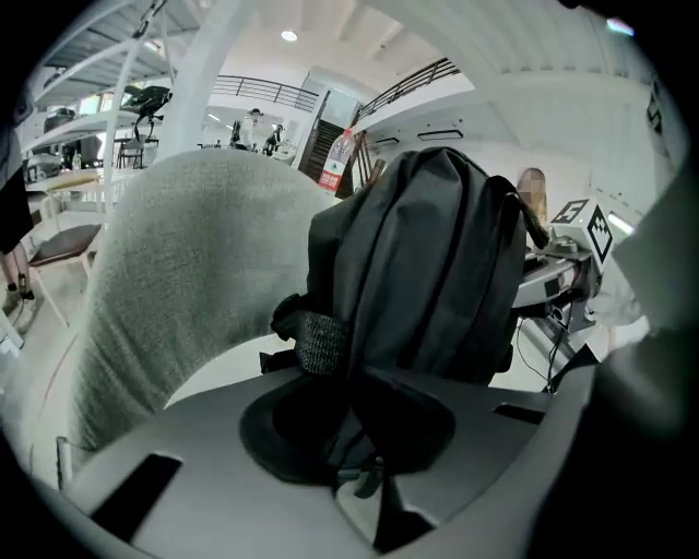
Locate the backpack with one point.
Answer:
(437, 262)

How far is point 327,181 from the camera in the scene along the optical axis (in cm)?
64.4

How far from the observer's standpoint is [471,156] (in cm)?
216.7
